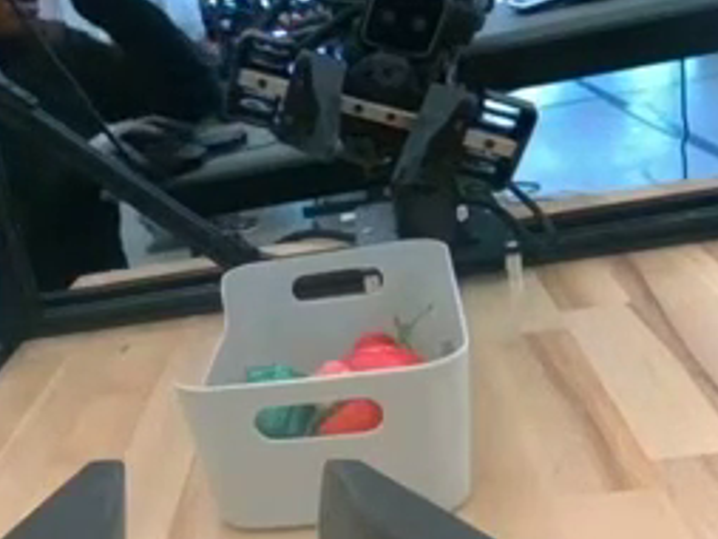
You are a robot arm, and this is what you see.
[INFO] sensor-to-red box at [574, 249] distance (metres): can't see any red box
[INFO] container in frame: YES
[INFO] which farther the point at [560, 415] or the point at [7, 180]: point at [7, 180]
